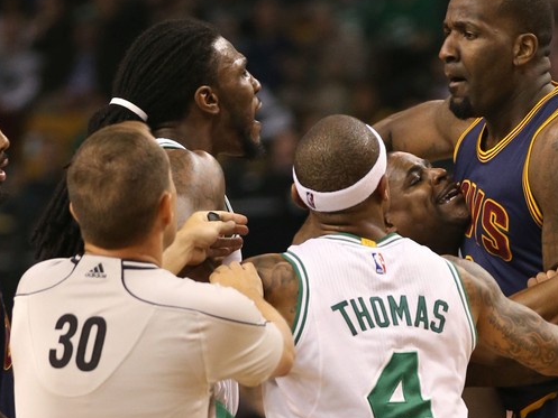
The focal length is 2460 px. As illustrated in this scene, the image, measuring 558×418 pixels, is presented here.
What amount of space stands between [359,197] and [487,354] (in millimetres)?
1019

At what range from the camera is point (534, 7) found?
31.9ft

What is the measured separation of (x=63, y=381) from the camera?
20.9 feet

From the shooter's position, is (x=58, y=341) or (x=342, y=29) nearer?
(x=58, y=341)

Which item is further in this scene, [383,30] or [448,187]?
[383,30]

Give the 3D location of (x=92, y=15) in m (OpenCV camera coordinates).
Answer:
(-1.81, -1.89, 23.86)

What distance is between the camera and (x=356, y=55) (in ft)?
70.1

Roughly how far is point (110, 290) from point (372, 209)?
1.31 m

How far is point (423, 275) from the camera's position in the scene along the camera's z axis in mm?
7310

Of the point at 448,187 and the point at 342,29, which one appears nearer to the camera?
the point at 448,187

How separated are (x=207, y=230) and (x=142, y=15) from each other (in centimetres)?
1496

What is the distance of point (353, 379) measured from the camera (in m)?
7.10

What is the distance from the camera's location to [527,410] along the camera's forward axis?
365 inches

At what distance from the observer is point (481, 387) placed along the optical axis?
915cm

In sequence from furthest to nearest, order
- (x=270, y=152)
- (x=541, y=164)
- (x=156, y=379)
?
(x=270, y=152) → (x=541, y=164) → (x=156, y=379)

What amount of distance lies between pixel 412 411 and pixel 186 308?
106cm

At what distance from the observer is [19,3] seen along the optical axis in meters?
24.2

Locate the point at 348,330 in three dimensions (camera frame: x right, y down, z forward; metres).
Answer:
(0.20, 0.35, 7.15)

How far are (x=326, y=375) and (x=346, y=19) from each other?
15367mm

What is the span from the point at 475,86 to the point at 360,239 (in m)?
2.40

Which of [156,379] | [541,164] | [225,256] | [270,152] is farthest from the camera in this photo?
[270,152]

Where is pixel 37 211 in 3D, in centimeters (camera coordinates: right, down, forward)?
(-187, 2, 1902)

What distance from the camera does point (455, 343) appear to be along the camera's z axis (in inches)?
288
